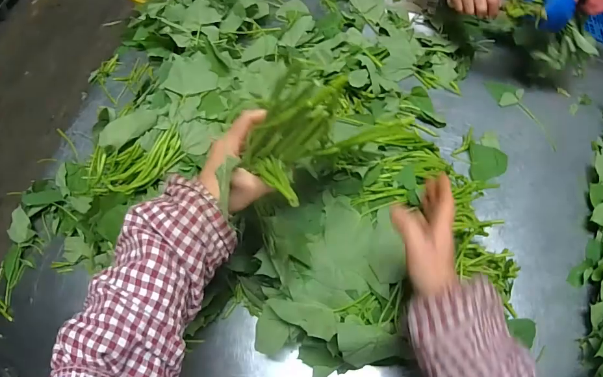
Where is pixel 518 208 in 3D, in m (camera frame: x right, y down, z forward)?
(0.376, 0.034, 0.620)

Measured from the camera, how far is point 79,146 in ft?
2.388

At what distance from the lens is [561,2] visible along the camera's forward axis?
51.3cm

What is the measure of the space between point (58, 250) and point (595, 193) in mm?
989

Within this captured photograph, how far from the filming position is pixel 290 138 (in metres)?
0.371

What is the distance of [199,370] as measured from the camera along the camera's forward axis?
54.2 centimetres

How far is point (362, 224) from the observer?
1.649 ft

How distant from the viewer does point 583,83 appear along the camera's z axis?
712 millimetres

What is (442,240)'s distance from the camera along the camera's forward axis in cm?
36.9

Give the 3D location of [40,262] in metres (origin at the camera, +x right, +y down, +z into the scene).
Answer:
(-0.488, 0.140, 0.625)

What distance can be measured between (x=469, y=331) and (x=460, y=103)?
0.512 meters

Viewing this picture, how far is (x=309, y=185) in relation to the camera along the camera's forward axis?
1.798 ft

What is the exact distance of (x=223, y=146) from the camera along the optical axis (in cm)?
39.0

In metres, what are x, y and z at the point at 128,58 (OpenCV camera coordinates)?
(-0.392, -0.295, 0.814)
